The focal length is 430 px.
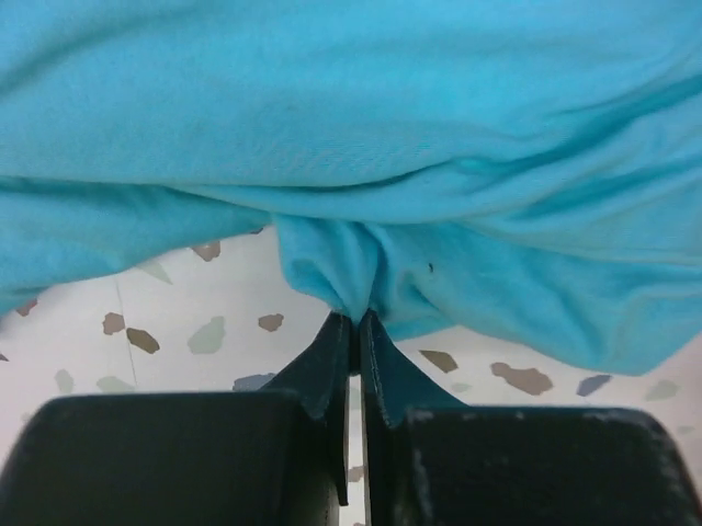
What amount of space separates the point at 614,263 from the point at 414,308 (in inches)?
3.00

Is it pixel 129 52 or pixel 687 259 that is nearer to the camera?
pixel 129 52

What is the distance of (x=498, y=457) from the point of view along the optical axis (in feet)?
0.10

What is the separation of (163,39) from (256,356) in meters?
0.12

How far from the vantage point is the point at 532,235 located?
0.15 meters

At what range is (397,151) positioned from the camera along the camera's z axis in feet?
0.44

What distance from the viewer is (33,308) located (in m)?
0.16

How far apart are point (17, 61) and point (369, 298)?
12.0cm

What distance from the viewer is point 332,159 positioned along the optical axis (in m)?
0.13

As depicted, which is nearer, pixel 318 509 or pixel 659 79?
pixel 318 509

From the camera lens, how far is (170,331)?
169mm

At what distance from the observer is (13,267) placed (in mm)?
137

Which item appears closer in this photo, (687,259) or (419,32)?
(419,32)

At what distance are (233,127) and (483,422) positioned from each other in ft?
0.38

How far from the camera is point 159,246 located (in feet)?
0.47

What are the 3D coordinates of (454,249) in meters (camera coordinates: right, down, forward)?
(0.034, -0.007, 0.157)

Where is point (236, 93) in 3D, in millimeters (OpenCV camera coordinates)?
(-35, -49, 120)

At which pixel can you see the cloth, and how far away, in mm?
[362,132], 129 mm
